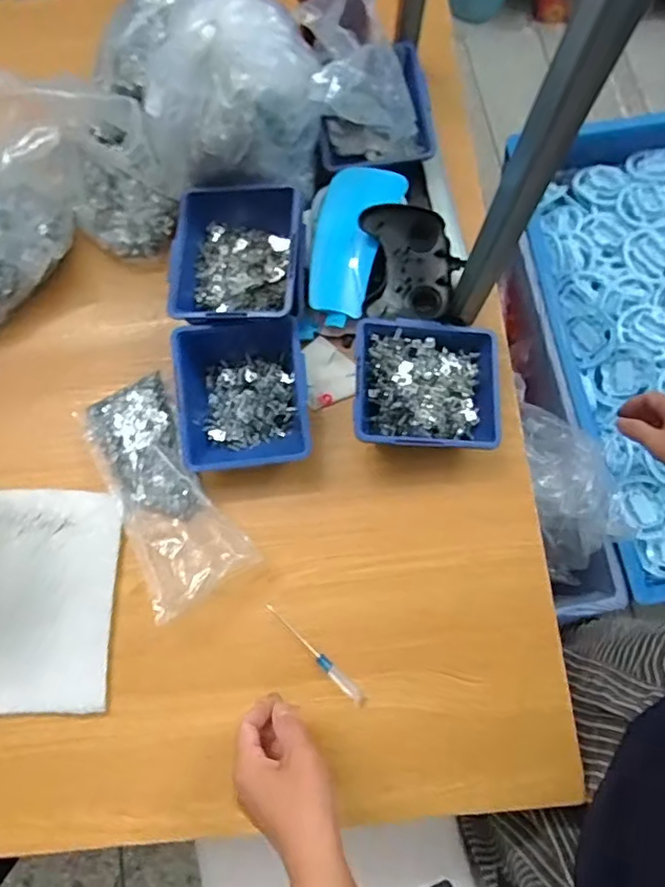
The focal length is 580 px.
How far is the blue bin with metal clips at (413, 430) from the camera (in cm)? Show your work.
Edge pixels: (355, 384), (499, 384)
Real size parallel to the image plane ≈ 14.2 cm
Size in pixels = 499 − 355 = 144 px
Distance = focal length × real size ÷ size in pixels = 580 × 14.2 ÷ 144 = 57.2 cm
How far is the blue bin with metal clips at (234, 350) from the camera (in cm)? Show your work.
Edge pixels: (235, 323), (248, 468)
Real size parallel to the image plane ≈ 14.3 cm
Size in pixels = √((248 − 235)² + (468 − 323)²) = 146 px
Distance = focal length × real size ÷ size in pixels = 580 × 14.3 ÷ 146 = 56.8 cm
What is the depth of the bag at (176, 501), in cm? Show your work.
Edge pixels: (107, 396), (209, 591)
Real size parallel to the image plane ≈ 21.2 cm
Size in pixels = √((209 − 107)² + (591 − 396)²) = 220 px
Distance = focal length × real size ÷ size in pixels = 580 × 21.2 ÷ 220 = 55.9 cm
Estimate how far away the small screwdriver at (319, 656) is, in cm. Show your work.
Edge pixels: (266, 605), (362, 703)
Real size parallel to the image plane ≈ 12.8 cm
Size in pixels = √((362 − 266)² + (703 − 605)²) = 137 px
Distance = focal length × real size ÷ size in pixels = 580 × 12.8 ÷ 137 = 54.2 cm
